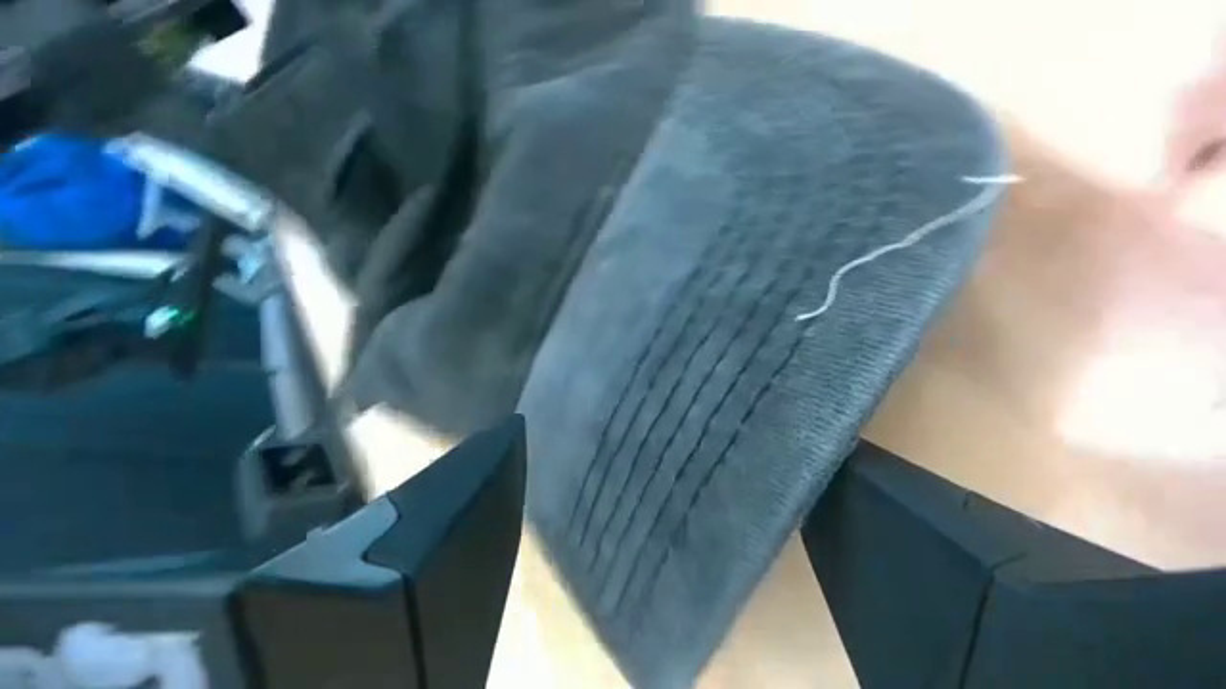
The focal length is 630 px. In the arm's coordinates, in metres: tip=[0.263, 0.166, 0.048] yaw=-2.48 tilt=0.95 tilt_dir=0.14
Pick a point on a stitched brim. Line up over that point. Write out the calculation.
Stitched brim: pixel (757, 383)
Spot straight below the gripper: (676, 450)
Error right in the picture: about 0.014 m
Error up in the picture: about 0.012 m
Picture right, in the arm's axes = (cos(yaw), sin(yaw)) = (cos(-2.48), sin(-2.48)) = (-0.789, -0.614)
Picture up, in the arm's axes = (-sin(yaw), cos(yaw)) = (0.614, -0.789)
Move = error right * picture right + error up * picture up = 0.014 * (-0.789, -0.614) + 0.012 * (0.614, -0.789) = (-0.004, -0.018) m
Target = tip + move = (0.263, 0.166) + (-0.004, -0.018) = (0.259, 0.148) m
Distance to move = sqrt((-0.004)^2 + (-0.018)^2) = 0.018 m
Lined up already (within 0.02 m)? 0.018 < 0.02, so yes
